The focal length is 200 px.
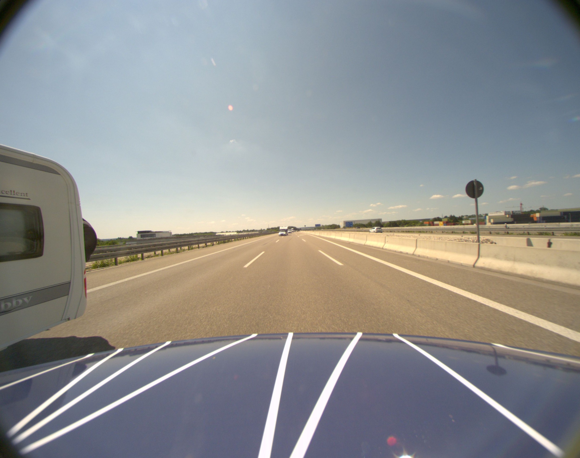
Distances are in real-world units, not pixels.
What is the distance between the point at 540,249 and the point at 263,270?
10101 millimetres

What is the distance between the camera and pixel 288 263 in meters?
10.1

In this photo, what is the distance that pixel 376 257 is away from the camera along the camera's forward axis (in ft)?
36.6

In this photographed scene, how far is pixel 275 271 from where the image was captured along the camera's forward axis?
8.22m

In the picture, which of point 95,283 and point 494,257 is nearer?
point 95,283

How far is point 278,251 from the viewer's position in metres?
15.8

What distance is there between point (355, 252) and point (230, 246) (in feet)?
46.1

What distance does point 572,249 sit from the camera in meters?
6.38

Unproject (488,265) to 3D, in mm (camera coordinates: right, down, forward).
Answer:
(6354, 1086, 6557)

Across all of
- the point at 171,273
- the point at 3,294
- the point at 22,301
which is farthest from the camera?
the point at 171,273

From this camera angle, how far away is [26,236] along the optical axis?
92.5 inches

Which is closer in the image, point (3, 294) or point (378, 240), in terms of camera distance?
point (3, 294)

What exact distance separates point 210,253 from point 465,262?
50.8 feet

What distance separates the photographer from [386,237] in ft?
51.2

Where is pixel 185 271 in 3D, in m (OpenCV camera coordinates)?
(-4.69, 1.76, 9.01)

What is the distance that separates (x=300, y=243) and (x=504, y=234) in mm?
24130

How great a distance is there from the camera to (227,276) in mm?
7660

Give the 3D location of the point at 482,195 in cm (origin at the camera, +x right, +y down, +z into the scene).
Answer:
(779, -148, 831)

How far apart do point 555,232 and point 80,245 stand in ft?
119

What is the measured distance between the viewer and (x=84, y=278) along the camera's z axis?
2912mm

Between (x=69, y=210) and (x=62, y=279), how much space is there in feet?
2.97

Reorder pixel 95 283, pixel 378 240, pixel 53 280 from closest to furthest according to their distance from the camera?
1. pixel 53 280
2. pixel 95 283
3. pixel 378 240

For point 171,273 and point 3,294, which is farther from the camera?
point 171,273
